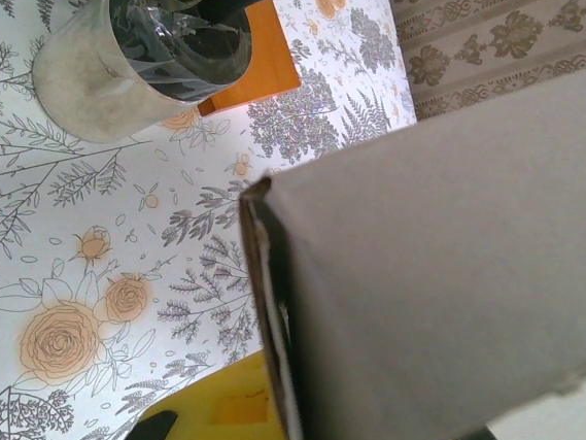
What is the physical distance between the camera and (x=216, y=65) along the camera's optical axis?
0.18 metres

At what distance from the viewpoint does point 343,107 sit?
482 mm

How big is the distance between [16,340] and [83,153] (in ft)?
0.35

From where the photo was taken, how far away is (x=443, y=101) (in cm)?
68.5

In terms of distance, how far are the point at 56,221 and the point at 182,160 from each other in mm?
97

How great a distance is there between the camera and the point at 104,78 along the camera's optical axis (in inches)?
7.15

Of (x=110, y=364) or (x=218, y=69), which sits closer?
(x=218, y=69)

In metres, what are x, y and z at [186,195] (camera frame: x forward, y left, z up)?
(0.292, 0.077, 0.018)

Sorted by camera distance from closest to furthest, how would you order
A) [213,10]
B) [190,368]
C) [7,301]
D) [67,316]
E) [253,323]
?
1. [213,10]
2. [7,301]
3. [67,316]
4. [190,368]
5. [253,323]

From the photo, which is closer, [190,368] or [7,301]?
[7,301]

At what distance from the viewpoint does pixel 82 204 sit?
0.23 metres

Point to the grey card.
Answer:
(462, 278)

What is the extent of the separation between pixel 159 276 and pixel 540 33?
63.1 centimetres

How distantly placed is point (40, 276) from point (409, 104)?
1.918 ft

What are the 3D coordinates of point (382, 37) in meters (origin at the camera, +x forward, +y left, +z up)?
(0.597, -0.135, 0.275)

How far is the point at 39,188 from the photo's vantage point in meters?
0.22

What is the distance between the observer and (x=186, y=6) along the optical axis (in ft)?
0.55

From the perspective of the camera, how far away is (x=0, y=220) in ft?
0.67
